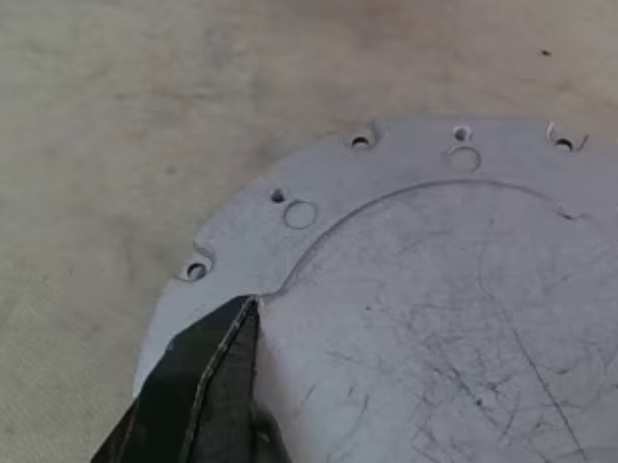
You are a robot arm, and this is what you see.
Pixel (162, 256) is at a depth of 0.141 m.
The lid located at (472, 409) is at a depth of 0.095 m.
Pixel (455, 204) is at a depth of 0.111 m.
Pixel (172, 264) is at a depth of 0.140 m.
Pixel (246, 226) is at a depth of 0.115 m.
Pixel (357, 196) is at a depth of 0.114 m.
